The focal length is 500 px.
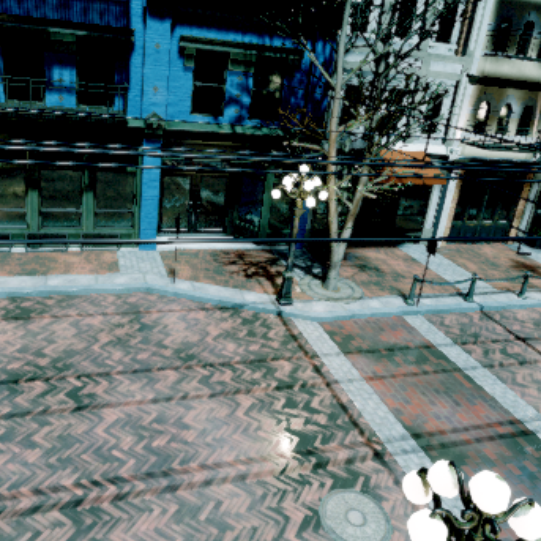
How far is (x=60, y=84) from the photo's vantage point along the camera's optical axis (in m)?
12.9

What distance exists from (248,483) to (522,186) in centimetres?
1672

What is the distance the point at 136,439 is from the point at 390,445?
4.41 m

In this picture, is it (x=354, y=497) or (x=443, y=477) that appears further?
(x=354, y=497)

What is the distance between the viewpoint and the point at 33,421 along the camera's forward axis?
8.61 metres

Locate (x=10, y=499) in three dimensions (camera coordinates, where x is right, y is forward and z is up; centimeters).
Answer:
(-368, 724, -317)

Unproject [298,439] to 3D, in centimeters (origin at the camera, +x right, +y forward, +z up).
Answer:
(46, 920, -289)

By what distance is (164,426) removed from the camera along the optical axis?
29.4ft

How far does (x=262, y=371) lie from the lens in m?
10.9

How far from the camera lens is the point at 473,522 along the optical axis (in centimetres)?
361

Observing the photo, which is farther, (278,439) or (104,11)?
(104,11)

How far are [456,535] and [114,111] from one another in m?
12.7

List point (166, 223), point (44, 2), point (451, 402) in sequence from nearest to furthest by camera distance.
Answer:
point (451, 402)
point (44, 2)
point (166, 223)

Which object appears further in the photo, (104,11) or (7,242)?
(104,11)

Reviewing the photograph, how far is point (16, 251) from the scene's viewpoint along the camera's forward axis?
14.2 meters

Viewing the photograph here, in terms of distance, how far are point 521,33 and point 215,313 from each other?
1460cm

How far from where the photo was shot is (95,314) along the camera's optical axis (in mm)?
11948

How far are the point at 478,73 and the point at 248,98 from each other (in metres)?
8.47

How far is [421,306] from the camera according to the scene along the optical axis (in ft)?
47.2

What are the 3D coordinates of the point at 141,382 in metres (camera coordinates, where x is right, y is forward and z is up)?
(-2.55, 9.95, -2.13)

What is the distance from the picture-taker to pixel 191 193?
16314 mm

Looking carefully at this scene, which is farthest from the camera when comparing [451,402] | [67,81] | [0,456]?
[67,81]

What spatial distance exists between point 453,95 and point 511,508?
16.3 meters
